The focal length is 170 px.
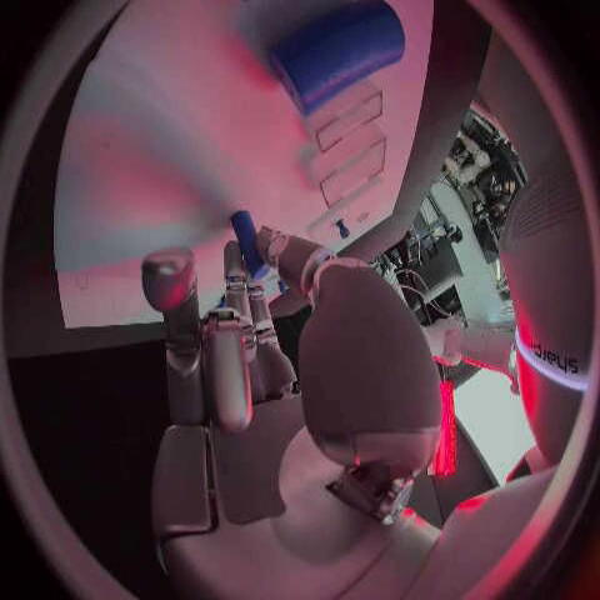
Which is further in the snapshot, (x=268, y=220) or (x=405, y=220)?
(x=405, y=220)

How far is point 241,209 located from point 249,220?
0.044ft

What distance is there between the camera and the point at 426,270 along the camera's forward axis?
125.2 cm

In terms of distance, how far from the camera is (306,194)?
0.156 m

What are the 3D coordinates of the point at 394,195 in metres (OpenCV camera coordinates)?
(0.174, -0.146, 0.246)

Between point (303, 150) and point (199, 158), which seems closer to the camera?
point (199, 158)

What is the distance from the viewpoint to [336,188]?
14.1cm

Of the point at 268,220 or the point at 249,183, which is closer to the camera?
the point at 249,183

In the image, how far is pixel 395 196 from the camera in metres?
0.251

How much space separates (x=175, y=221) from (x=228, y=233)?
0.052 m

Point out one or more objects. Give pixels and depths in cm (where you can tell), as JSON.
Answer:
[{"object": "small blue peg", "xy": [245, 236], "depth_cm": 12.2}, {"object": "large blue cylinder", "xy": [338, 51]}]

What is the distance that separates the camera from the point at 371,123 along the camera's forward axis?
93 millimetres

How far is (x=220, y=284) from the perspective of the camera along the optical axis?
0.721ft

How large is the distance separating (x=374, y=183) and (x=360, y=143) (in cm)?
9.5

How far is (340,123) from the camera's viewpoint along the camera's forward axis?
9.3 cm

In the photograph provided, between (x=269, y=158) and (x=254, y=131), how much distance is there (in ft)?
0.074

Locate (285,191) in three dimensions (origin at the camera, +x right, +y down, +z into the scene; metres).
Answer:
(-0.009, -0.078, 0.140)

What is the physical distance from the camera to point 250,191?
12.2 centimetres
